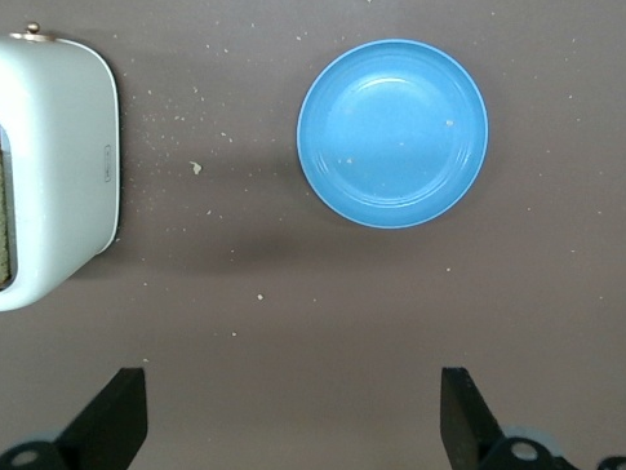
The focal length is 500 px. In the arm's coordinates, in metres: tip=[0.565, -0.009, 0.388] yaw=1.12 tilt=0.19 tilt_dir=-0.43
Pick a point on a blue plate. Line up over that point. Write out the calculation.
Blue plate: pixel (394, 133)
Going straight down, the gripper lands at: (315, 148)
Offset right in the image ≈ 0.086 m
Offset up in the image ≈ 0.013 m
Image right, in the arm's axes = (cos(yaw), sin(yaw)) = (cos(1.12), sin(1.12)) = (0.436, 0.900)
Image up, in the arm's axes = (-sin(yaw), cos(yaw)) = (-0.900, 0.436)
Move = offset right * image right + offset up * image up = 0.086 * (0.436, 0.900) + 0.013 * (-0.900, 0.436) = (0.026, 0.083) m
New position = tip + move = (0.565, -0.009) + (0.026, 0.083) = (0.591, 0.074) m
Length of the move = sqrt(0.026^2 + 0.083^2) = 0.087 m
Already lined up (within 0.02 m)? 0.087 >= 0.02, so no
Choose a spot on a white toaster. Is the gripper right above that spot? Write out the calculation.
White toaster: pixel (53, 133)
Going straight down, the gripper lands at: (315, 148)
Offset right in the image ≈ -0.205 m
Offset up in the image ≈ 0.043 m
Image right, in the arm's axes = (cos(yaw), sin(yaw)) = (cos(1.12), sin(1.12)) = (0.436, 0.900)
Image up, in the arm's axes = (-sin(yaw), cos(yaw)) = (-0.900, 0.436)
Move = offset right * image right + offset up * image up = -0.205 * (0.436, 0.900) + 0.043 * (-0.900, 0.436) = (-0.128, -0.166) m
New position = tip + move = (0.565, -0.009) + (-0.128, -0.166) = (0.437, -0.175) m
Length of the move = sqrt((-0.128)^2 + (-0.166)^2) = 0.210 m
Lined up (within 0.02 m)? 0.210 >= 0.02, so no
